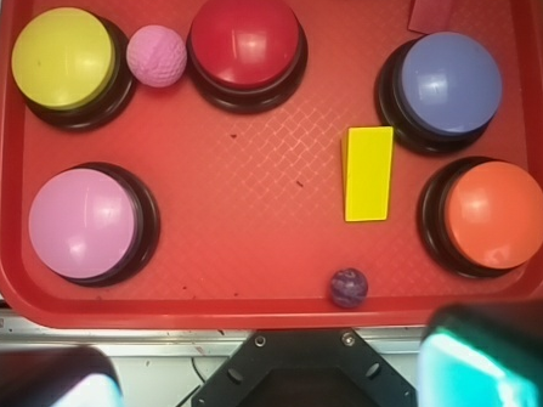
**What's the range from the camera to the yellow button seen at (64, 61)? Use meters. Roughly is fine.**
0.27

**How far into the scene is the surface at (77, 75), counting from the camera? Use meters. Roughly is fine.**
0.27

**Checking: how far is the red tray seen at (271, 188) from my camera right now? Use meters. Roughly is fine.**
0.29

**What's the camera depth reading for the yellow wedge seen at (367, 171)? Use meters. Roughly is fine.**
0.28

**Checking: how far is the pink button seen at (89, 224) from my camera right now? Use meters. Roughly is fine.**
0.25

